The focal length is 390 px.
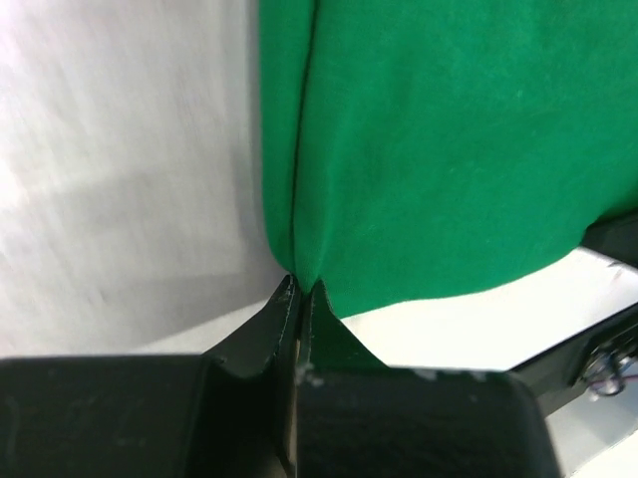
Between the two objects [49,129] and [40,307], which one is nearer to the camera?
[49,129]

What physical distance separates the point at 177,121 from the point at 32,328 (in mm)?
77

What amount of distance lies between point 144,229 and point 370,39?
0.282ft

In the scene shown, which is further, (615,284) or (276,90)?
(615,284)

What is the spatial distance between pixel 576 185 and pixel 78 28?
21.8cm

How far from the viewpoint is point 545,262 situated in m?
0.23

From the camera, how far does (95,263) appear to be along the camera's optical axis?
0.12 m

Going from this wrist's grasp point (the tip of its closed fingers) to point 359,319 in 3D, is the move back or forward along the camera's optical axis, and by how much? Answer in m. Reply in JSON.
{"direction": "forward", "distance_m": 0.037}

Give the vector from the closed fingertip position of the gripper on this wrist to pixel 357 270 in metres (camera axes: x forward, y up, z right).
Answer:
(0.014, 0.006, 0.022)

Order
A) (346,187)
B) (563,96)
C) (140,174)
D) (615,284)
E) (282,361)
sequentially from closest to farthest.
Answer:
(282,361), (140,174), (346,187), (563,96), (615,284)

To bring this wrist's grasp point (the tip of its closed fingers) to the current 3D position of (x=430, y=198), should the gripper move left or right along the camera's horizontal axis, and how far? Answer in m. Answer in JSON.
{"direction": "right", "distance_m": 0.051}

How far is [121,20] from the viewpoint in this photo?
0.286 feet

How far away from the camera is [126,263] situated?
0.391 feet

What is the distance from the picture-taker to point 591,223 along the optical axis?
0.22 m

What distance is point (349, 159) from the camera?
13.1 cm

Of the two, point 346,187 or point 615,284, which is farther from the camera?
point 615,284

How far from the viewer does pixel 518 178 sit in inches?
7.00

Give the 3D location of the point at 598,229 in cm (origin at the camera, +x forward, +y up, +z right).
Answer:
(21.7, 0.8, 15.8)

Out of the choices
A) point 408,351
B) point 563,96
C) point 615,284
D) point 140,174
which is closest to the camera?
point 140,174

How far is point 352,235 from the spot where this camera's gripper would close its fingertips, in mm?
27

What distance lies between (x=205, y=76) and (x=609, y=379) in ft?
1.64

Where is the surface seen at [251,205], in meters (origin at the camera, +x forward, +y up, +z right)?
(0.127, 0.012, -0.021)

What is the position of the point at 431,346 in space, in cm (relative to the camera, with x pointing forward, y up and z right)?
(23.0, -6.0, 6.7)

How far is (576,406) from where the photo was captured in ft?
1.52

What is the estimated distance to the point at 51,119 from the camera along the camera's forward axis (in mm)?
92

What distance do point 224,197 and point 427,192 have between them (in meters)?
0.08

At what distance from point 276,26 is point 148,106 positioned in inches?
1.52
